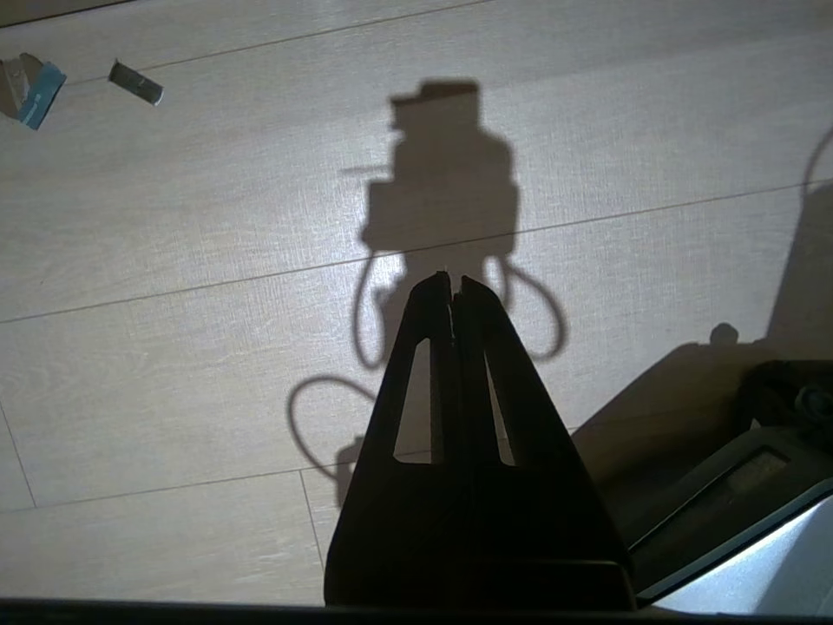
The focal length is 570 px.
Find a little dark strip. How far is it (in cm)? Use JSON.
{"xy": [136, 82], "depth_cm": 49.3}
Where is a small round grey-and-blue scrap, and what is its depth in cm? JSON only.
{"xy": [23, 87], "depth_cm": 49.5}
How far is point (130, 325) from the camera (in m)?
0.541
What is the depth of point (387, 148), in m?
0.499
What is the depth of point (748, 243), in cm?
50.9
